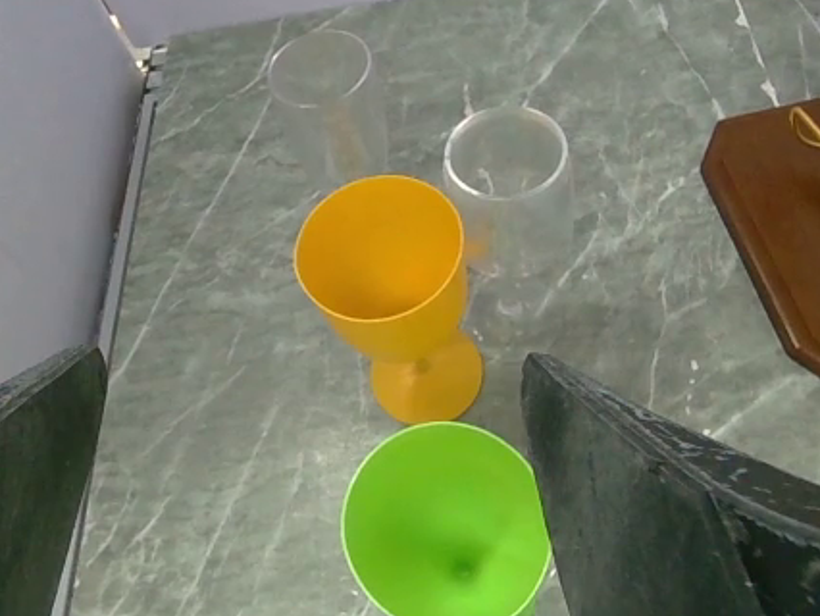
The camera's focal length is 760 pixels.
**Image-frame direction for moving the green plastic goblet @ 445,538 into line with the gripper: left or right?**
left

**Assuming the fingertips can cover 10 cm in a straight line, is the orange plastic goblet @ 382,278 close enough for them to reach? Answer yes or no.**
no

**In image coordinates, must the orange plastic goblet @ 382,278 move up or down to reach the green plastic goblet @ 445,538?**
down

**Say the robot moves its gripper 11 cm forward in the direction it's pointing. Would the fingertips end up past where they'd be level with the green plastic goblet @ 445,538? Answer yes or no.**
yes

